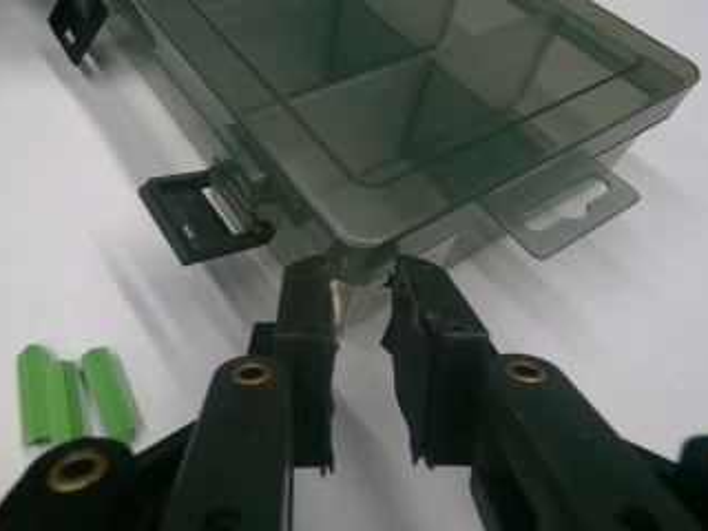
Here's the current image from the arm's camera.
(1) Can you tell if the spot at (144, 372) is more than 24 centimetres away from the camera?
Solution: no
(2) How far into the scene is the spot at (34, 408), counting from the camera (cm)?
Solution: 10.9
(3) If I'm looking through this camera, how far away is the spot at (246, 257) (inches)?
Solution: 5.8
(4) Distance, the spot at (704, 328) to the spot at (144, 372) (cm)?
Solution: 17.0
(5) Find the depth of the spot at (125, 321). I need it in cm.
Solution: 13.0
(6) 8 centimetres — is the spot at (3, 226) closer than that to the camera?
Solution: no
